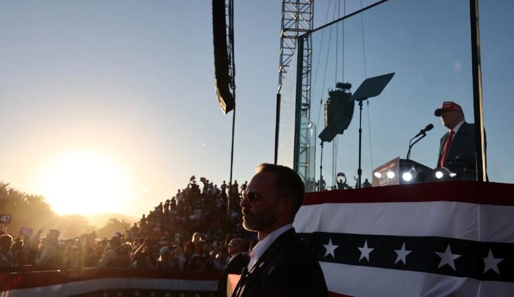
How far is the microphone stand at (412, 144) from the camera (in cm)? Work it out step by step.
Edge pixels: (426, 129), (405, 158)
True span across the view ~ 35.8 cm
Span in pixels = sqrt((426 - 405)**2 + (158 - 129)**2) = 36 px
Focal length ~ 440 px
Distance from the camera = focal length * true span / span in pixels = 440 * 35.8 / 36 = 437.6 cm
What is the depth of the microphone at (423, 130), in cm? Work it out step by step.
Edge pixels: (416, 140), (433, 124)
True span across the view ~ 22.5 cm
Span in pixels = sqrt((433 - 416)**2 + (140 - 124)**2) = 23 px
Distance from the camera = focal length * true span / span in pixels = 440 * 22.5 / 23 = 430.4 cm
